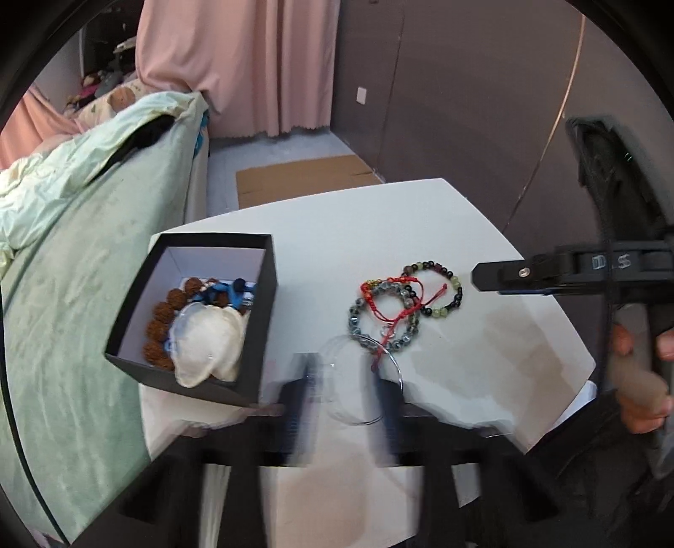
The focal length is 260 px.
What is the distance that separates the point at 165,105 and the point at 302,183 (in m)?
0.73

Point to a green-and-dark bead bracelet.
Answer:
[438,287]

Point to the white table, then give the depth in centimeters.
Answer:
(485, 337), 20.9 centimeters

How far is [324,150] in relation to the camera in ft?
4.45

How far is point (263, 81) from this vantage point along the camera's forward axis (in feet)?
3.45

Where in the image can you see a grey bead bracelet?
[383,316]

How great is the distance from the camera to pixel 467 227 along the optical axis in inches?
11.81

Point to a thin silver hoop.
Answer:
[358, 380]

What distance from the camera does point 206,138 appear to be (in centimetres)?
107.1

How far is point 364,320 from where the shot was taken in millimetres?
215

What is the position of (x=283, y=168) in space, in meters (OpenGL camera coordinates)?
(-0.283, 0.634, -1.199)

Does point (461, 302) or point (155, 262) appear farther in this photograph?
point (461, 302)

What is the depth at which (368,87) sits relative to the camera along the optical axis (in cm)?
97.6

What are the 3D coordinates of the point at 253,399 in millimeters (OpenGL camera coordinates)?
(-56, -70, -154)

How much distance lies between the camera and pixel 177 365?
12.0cm

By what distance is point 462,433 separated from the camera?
6.3cm

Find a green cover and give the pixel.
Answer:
[84,253]

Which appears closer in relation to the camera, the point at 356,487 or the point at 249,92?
the point at 356,487

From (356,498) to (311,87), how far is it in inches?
68.03

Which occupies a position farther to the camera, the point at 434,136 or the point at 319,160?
the point at 319,160

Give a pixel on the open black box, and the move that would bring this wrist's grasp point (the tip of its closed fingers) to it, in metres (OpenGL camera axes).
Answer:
(190, 316), offset (-0.105, 0.018, -0.031)

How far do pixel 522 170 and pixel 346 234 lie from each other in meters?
0.58

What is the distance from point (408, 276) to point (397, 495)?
0.19 metres
